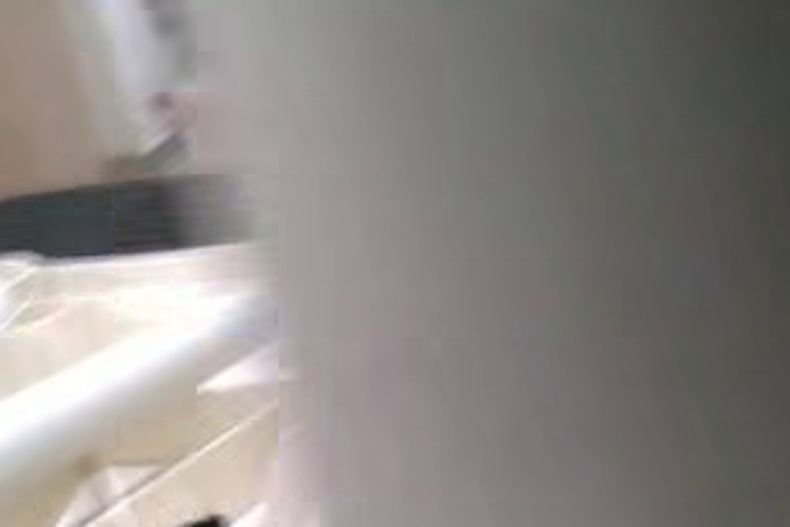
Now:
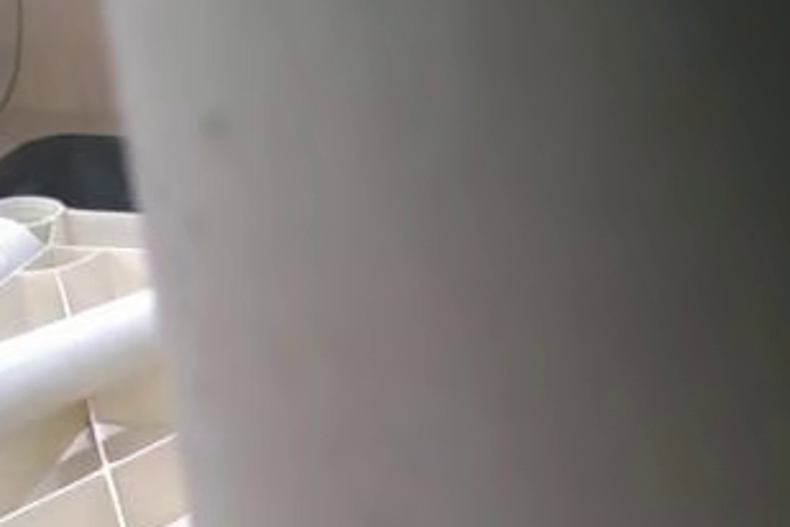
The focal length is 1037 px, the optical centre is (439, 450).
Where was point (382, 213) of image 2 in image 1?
out of view
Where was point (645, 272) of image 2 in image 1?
out of view
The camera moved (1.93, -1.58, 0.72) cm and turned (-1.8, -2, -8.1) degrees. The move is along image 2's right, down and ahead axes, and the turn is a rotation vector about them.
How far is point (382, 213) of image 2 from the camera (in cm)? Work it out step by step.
Same point in image 1: out of view, so can't triangulate
Estimated depth ~ 4.6 cm
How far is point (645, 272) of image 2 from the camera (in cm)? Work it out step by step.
Same point in image 1: out of view, so can't triangulate
Estimated depth ~ 4.5 cm
